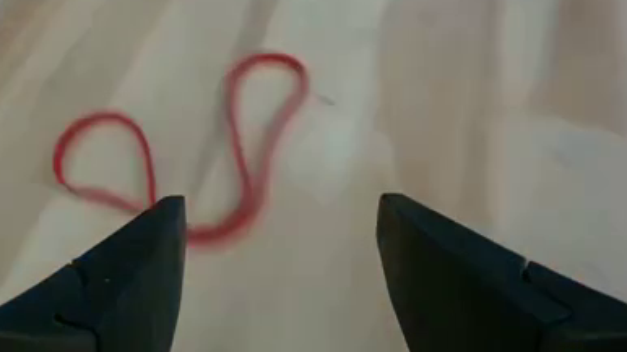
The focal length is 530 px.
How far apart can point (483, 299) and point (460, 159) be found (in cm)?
10.5

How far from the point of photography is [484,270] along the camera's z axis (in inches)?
3.07

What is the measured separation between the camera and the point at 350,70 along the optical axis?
0.644 feet

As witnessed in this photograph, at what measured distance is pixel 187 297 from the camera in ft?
0.486

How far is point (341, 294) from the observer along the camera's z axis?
0.151m

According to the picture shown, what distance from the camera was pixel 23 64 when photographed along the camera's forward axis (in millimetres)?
196

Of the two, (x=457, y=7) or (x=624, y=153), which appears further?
(x=457, y=7)

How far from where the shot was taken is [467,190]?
0.559 feet

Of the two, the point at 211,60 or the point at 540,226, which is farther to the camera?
the point at 211,60

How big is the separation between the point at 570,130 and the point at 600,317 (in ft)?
0.430

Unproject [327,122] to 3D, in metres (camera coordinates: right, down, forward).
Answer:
(0.004, -0.019, 0.183)

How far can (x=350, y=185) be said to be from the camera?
17.0 centimetres

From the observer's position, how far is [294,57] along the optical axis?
200 millimetres

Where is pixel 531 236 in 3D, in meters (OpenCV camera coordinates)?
(0.062, 0.017, 0.163)

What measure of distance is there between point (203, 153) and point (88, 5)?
0.323ft

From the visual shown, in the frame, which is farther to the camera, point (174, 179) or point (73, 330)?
point (174, 179)

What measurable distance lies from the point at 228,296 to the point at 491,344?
89 millimetres

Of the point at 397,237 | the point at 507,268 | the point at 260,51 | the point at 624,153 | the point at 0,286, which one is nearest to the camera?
the point at 507,268

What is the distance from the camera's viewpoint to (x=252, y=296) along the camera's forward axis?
0.149 metres

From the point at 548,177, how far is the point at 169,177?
119 millimetres

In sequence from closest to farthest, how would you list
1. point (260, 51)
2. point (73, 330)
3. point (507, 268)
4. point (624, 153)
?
point (73, 330) < point (507, 268) < point (624, 153) < point (260, 51)

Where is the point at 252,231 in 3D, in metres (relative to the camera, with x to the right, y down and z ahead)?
(-0.019, 0.016, 0.160)

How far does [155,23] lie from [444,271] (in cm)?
16.9
